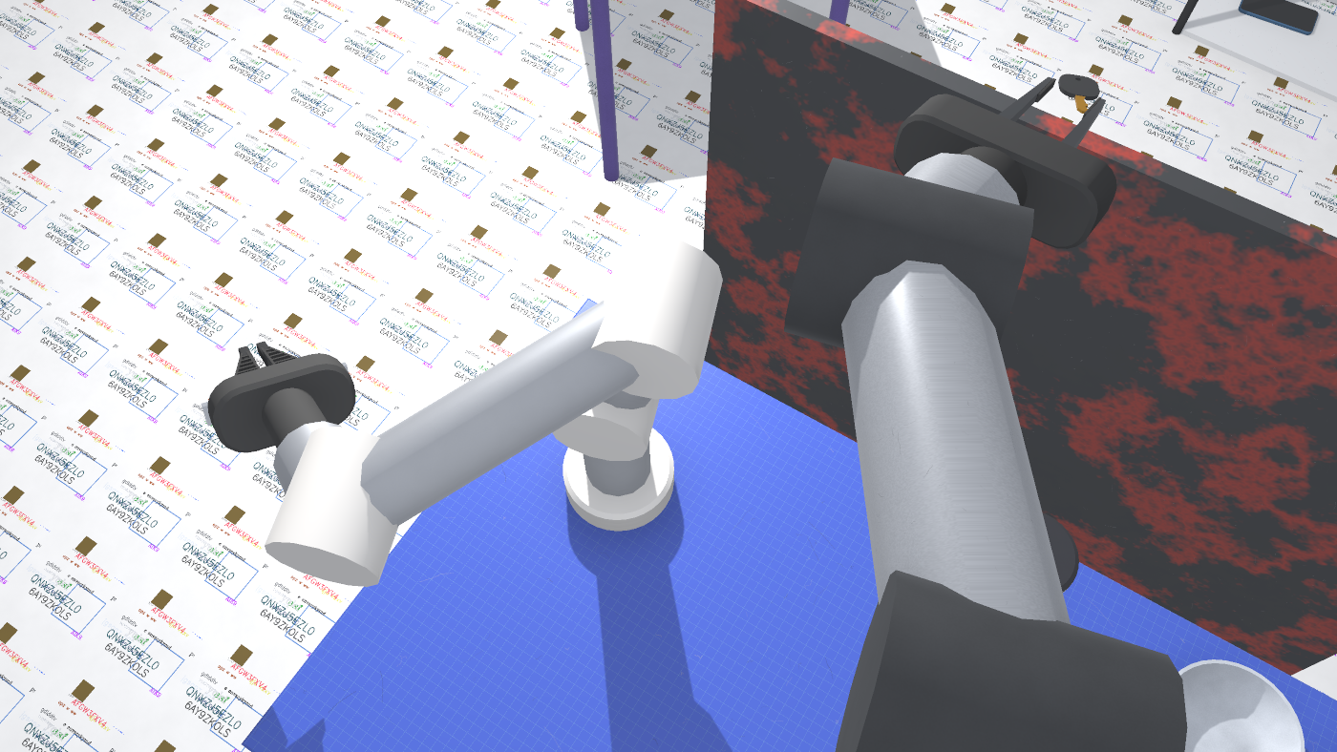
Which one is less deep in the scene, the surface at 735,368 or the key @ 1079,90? The key @ 1079,90
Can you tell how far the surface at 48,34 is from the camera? 216.8 centimeters
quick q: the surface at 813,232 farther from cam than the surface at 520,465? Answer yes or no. No
